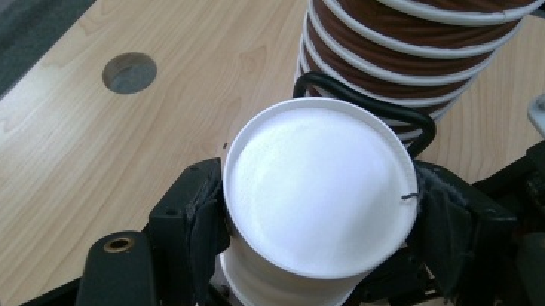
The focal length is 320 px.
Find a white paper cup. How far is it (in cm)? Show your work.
Pixel: (321, 176)
Opposite edges: (238, 136), (369, 271)
Span in pixels = √((369 - 238)² + (271 - 136)²) = 188 px
Physical span ≈ 5.3 cm
Depth = focal length · physical span / span in pixels = 320 · 5.3 / 188 = 9.0 cm
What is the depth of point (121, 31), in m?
0.320
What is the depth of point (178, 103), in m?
0.288
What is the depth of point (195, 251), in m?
0.077
